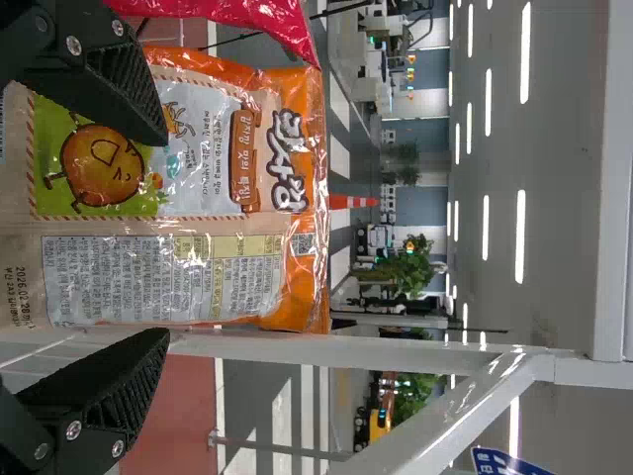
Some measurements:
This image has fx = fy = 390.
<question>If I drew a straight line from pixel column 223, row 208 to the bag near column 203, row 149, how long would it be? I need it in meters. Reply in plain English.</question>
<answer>Around 0.031 metres.</answer>
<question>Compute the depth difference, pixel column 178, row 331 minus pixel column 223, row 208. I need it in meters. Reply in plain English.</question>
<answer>0.059 metres behind.</answer>
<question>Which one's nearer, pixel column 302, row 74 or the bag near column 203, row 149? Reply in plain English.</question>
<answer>The bag near column 203, row 149 sits closer.</answer>
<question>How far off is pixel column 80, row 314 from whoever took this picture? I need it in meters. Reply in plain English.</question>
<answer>0.188 metres, roughly.</answer>
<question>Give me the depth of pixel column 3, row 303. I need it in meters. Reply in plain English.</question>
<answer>It's roughly 0.173 metres from the lens.</answer>
